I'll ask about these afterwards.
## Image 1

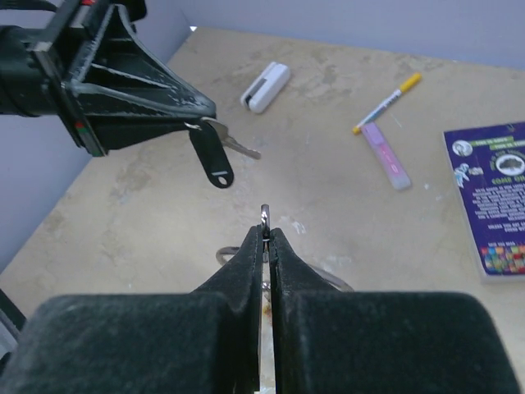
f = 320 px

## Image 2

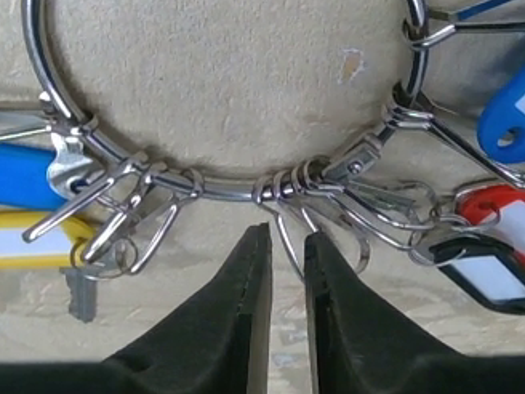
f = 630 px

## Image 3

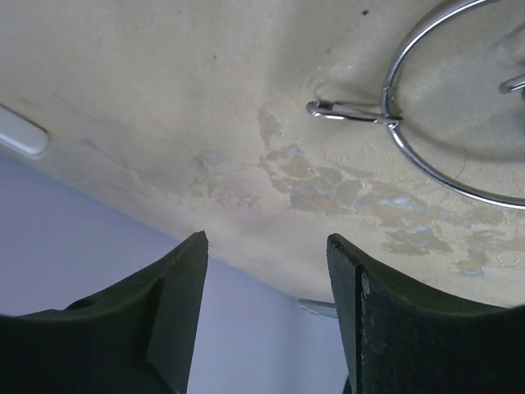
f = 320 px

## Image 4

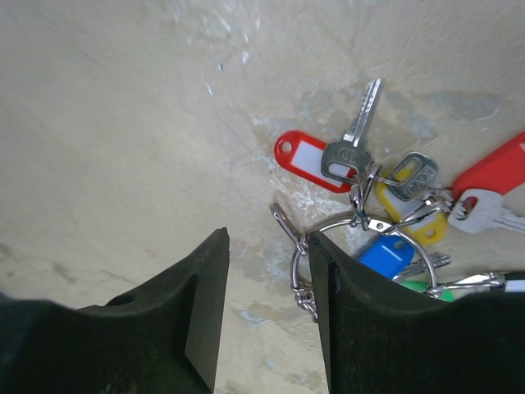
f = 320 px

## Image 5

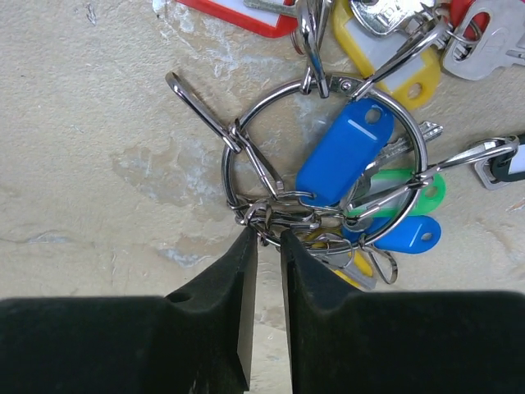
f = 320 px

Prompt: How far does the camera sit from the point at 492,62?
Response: 112 mm.

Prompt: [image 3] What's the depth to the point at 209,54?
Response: 142 mm.

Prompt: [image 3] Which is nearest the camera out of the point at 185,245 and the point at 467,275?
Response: The point at 185,245.

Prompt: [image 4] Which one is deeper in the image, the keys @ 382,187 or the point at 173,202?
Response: The point at 173,202.

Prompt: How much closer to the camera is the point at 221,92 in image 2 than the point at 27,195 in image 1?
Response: 483 mm.

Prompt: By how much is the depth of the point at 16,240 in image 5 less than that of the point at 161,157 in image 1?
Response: 445 mm.

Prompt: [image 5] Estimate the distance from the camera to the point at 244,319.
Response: 85 mm.

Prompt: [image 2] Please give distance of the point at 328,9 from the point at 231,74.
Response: 27 mm.

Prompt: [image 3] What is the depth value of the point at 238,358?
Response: 724 mm.

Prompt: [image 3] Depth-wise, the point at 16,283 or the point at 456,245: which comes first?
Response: The point at 456,245.

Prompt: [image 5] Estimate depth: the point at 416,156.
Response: 127 mm.

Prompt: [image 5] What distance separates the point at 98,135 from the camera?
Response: 133 mm.

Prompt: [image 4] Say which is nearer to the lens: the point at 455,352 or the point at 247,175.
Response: The point at 455,352.

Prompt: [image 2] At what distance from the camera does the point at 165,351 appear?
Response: 77 mm.

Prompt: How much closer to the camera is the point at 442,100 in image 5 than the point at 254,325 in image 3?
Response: 630 mm.

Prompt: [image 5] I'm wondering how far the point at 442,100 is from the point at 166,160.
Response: 113 mm.

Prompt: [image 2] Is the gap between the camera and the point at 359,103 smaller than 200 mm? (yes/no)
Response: Yes.

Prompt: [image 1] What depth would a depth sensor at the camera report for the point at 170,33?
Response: 772 mm.

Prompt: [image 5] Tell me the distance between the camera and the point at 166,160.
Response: 139 mm.

